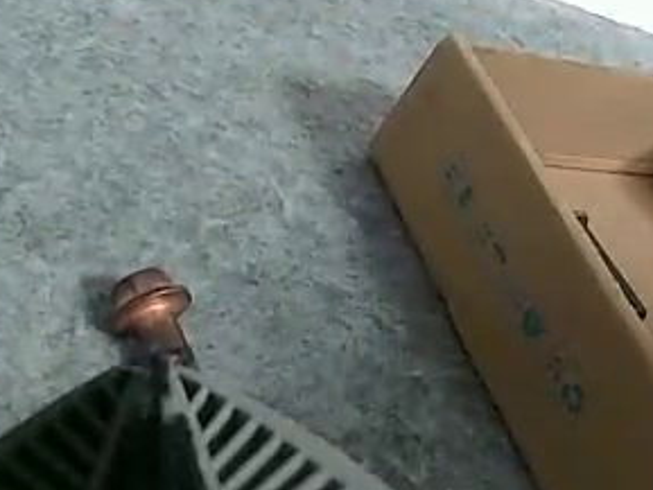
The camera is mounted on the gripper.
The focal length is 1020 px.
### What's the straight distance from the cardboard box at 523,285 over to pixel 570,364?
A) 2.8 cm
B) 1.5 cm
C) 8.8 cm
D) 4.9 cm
A

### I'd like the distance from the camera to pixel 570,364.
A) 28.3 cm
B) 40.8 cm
A

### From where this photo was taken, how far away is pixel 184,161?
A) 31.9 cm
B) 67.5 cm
A

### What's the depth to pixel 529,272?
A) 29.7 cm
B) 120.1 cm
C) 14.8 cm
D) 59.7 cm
A

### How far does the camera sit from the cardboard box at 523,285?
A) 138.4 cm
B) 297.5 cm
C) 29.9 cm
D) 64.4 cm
C

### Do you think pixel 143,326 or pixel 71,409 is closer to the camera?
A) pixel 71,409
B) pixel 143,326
A

